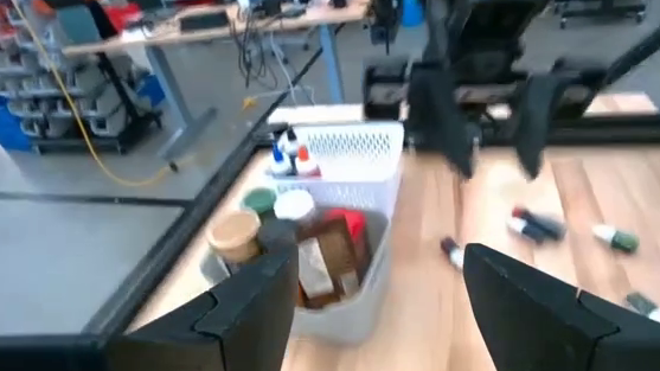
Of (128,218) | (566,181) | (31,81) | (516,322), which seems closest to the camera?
(516,322)

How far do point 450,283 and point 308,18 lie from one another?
1773 millimetres

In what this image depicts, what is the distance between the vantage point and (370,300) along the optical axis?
0.39 metres

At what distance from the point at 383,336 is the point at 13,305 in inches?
83.37

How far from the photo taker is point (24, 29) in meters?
2.47

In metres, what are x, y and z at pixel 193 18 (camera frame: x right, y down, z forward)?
(-0.728, -0.895, 2.113)

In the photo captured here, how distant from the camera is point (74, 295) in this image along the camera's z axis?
1801 millimetres

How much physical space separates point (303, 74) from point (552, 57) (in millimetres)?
2055

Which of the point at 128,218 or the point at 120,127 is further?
the point at 120,127

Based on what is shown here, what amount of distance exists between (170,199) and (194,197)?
0.15m

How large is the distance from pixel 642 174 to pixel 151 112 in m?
3.27

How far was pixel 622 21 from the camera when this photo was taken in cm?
324.5

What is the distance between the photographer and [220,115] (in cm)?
315.0

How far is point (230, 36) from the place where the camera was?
2.06m

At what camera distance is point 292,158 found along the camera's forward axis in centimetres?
54.8

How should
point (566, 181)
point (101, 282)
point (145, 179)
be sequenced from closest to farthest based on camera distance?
point (566, 181) → point (101, 282) → point (145, 179)

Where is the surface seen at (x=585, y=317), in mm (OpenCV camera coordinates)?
(42, 22, 60)

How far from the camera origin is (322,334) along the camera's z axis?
0.41 metres

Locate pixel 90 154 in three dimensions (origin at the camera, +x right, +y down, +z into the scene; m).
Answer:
(-1.804, -0.230, 2.979)

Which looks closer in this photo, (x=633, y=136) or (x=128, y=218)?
(x=633, y=136)

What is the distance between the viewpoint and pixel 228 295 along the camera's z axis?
2.91 inches

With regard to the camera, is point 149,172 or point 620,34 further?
point 620,34

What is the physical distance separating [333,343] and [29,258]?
2326 millimetres
